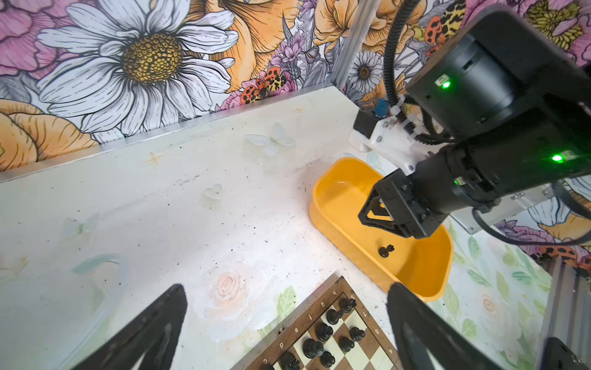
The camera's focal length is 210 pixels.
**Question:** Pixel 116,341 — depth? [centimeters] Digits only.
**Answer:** 6.4

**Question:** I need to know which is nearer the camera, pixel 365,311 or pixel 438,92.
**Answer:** pixel 438,92

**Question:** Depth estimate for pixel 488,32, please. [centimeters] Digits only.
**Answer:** 12.9

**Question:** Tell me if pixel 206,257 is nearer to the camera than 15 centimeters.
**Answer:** No

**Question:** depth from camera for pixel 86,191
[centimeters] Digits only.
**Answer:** 34.7

